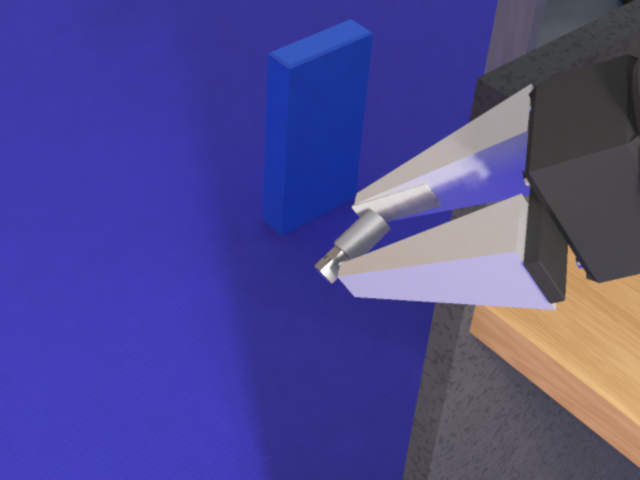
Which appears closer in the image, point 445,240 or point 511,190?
point 445,240

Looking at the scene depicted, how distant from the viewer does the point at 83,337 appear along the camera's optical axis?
5.404 ft

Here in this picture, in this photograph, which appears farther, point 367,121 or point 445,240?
point 367,121

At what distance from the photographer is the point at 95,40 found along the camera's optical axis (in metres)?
2.255

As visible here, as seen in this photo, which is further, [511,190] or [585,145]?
[511,190]

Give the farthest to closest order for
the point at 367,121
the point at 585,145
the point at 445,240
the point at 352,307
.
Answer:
the point at 367,121, the point at 352,307, the point at 445,240, the point at 585,145

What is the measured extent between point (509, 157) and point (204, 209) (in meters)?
1.504

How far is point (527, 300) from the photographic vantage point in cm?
37.3

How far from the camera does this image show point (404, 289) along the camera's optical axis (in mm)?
400

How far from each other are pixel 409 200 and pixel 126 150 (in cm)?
161.7

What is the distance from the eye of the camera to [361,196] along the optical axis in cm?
43.7

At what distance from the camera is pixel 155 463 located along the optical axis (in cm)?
148.5

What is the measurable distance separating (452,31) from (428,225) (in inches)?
25.68

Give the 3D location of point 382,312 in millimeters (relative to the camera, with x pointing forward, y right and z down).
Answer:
(1723, 100, 115)

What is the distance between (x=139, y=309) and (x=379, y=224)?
1313 millimetres

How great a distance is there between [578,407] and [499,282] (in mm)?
224

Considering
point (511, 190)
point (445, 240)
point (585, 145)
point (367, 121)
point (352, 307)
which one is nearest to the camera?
point (585, 145)

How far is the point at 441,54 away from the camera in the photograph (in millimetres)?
2294

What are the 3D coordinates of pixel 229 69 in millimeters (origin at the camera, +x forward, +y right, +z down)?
(2205, -184, -347)

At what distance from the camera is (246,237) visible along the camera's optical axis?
6.019ft

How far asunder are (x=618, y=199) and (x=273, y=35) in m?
2.010

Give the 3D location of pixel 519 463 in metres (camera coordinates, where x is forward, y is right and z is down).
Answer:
(0.812, 0.150, 0.168)

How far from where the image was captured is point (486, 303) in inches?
15.17
